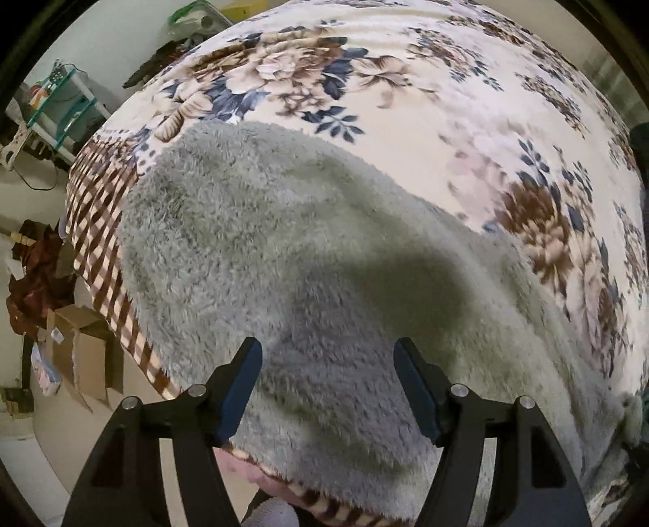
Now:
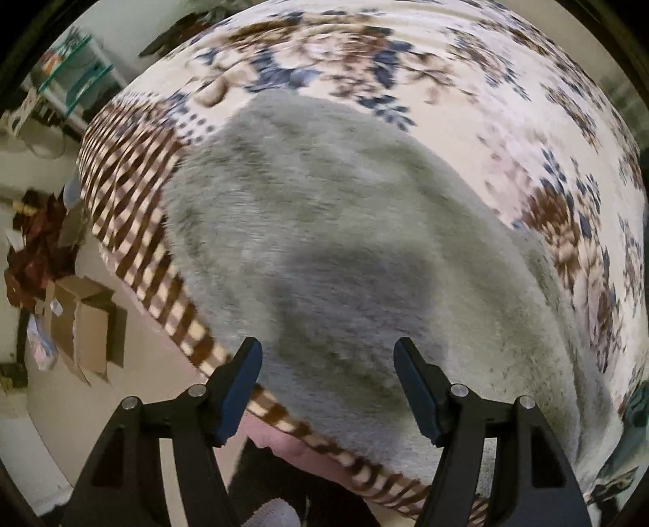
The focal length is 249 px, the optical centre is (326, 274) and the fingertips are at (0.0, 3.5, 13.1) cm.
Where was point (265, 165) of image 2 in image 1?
[187, 201]
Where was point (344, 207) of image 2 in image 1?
[268, 234]
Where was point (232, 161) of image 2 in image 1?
[160, 200]
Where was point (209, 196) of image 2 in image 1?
[143, 236]
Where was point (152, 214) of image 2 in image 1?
[118, 250]
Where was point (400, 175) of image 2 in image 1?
[329, 192]
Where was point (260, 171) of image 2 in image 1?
[184, 207]
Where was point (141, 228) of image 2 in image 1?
[110, 263]
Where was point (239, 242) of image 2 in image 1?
[171, 279]
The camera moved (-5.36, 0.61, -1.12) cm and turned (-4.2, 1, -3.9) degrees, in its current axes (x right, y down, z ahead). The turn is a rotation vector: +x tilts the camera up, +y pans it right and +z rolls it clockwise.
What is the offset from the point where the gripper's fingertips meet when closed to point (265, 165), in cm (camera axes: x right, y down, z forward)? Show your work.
Match in image 1: (187, 201)
Lens distortion: too large to triangulate
Depth ~ 17.5 cm
Right of the camera ~ -4.8 cm
Down from the camera ~ -8.4 cm
From the fingertips = (right, down, depth) - fingertips = (-4.8, -8.4, 17.5) - (0.0, 3.5, 13.1) = (-4.8, -11.9, 4.4) cm
Between the fingers? no
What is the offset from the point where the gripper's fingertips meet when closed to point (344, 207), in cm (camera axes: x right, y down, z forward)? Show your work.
Match in image 1: (268, 234)
Lens distortion: small
Corrected for the turn = (268, 234) rotated by (4.2, -1, 3.9) degrees = (266, 211)
Shift in x = 266 - 344 = -78 px
Pixels from centre = 266 - 326 = -60 px
Depth = (focal length * move right - pixels from centre * move ahead) / shift = (249 * (-5.36) - (-60) * (-1.12)) / (-78) = (-1334.64 - 67.2) / (-78) = -1401.84 / (-78) = 18.0 cm
Right of the camera = (x - centre x) * depth / focal length = (344 - 326) * 18.0 / 249 = 1.3 cm
Down from the camera = (y - centre y) * depth / focal length = (207 - 274) * 18.0 / 249 = -4.8 cm
From the fingertips = (right, down, depth) - fingertips = (1.3, -4.8, 18.0) - (0.0, 3.5, 13.1) = (1.3, -8.3, 4.9) cm
Between the fingers? no
